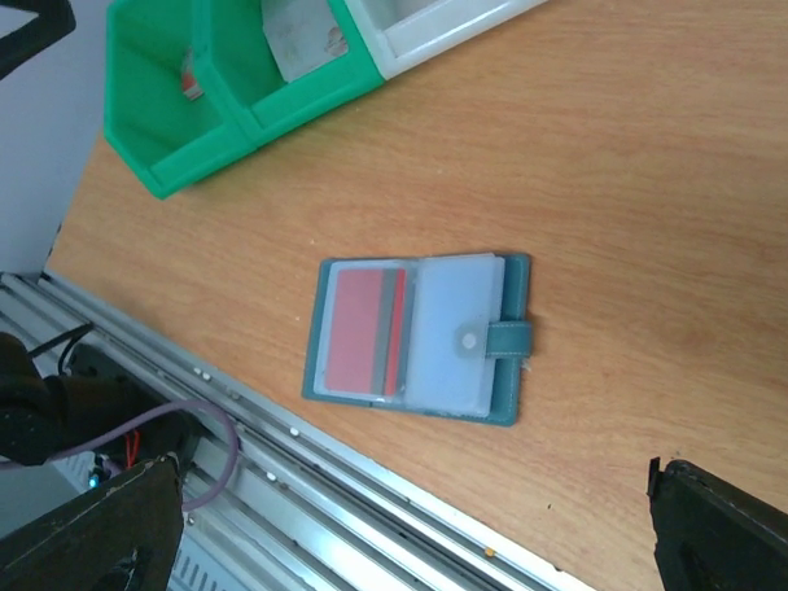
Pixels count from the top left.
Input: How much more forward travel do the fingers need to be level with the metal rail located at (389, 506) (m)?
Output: 0.170 m
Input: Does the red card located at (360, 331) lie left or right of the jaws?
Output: left
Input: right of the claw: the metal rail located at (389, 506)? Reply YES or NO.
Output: NO
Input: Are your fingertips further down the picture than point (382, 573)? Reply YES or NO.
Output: NO
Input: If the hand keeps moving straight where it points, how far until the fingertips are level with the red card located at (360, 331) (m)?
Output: 0.234 m
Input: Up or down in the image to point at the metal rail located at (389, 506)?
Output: down
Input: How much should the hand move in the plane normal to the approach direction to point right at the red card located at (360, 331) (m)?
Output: 0.037 m left, then 0.094 m down
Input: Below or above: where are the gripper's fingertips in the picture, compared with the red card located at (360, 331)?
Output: below
